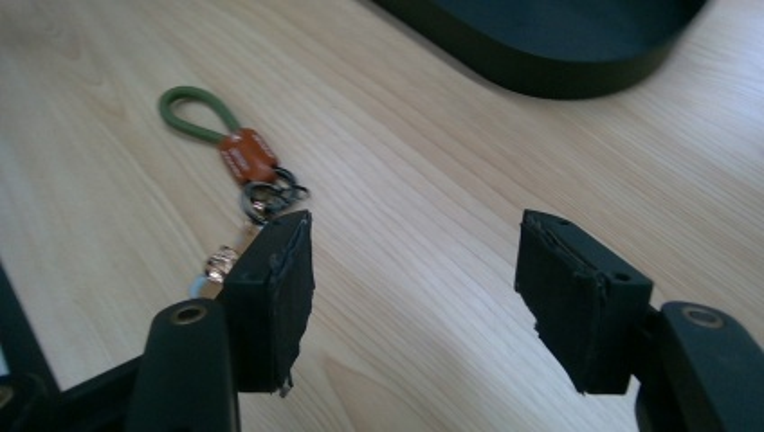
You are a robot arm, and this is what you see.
which direction does the orange tag have to move sideways to be centered in the pic?
=> right
Is the orange tag wider than what fits between fingers that open to 3.6 centimetres? Write 1 for yes and 0 for no.
=> 0
Considering the location of the keychain at (x=271, y=191), what displacement along the camera's left/right, up/down and forward/back would the orange tag at (x=247, y=155) need to reach it? In centimeters, please.
=> right by 1.5 centimetres, down by 2.1 centimetres and back by 0.8 centimetres
